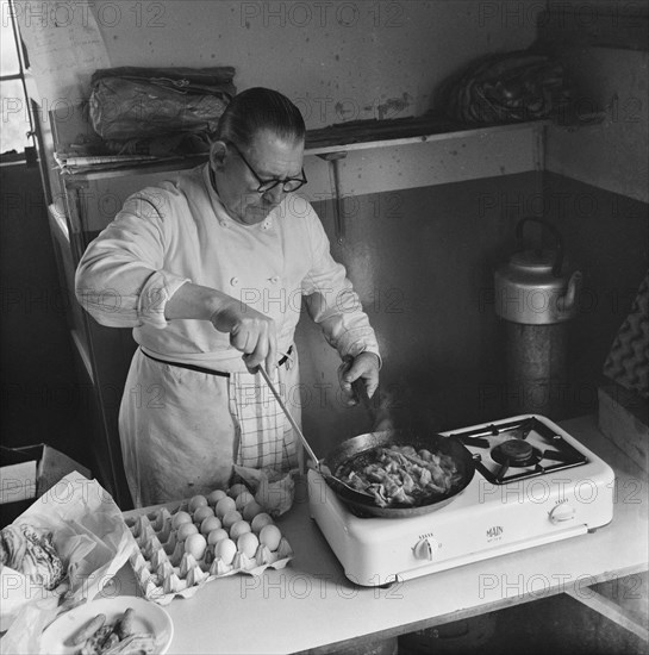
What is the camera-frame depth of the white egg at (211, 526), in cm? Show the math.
Edge pixels: (200, 530), (220, 520)
Real size across the view: about 5.5 cm
Size in pixels = sqrt((220 - 200)^2 + (530 - 520)^2) = 22 px
Focal length: about 860 px
Depth = focal length * real size / size in pixels = 860 * 5.5 / 22 = 215.0 cm
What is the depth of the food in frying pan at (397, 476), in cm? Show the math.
Edge pixels: (334, 479), (460, 474)
Real size across the view: about 32.0 cm
Size in pixels = sqrt((460 - 334)^2 + (479 - 474)^2) = 126 px
Depth = focal length * real size / size in pixels = 860 * 32.0 / 126 = 218.4 cm
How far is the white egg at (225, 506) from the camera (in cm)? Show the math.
Edge pixels: (215, 512), (234, 501)
Real size across the view: about 5.8 cm
Size in pixels = sqrt((234 - 215)^2 + (512 - 501)^2) = 22 px
Depth = focal length * real size / size in pixels = 860 * 5.8 / 22 = 226.7 cm
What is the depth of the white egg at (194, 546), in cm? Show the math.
Edge pixels: (196, 533), (196, 560)
Real size across the view: about 6.8 cm
Size in pixels = 560 - 533 = 27 px
Depth = focal length * real size / size in pixels = 860 * 6.8 / 27 = 216.6 cm
